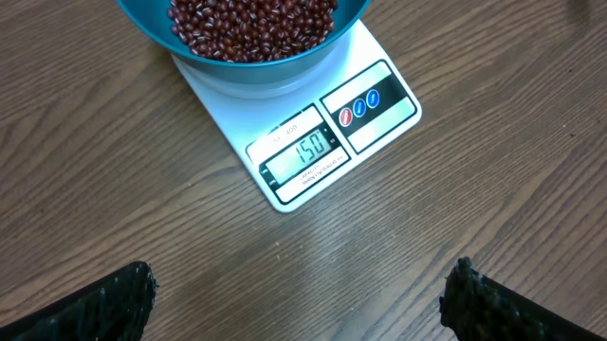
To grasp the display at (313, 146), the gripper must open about 0.8 inches.
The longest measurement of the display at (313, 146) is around 2.0 inches.
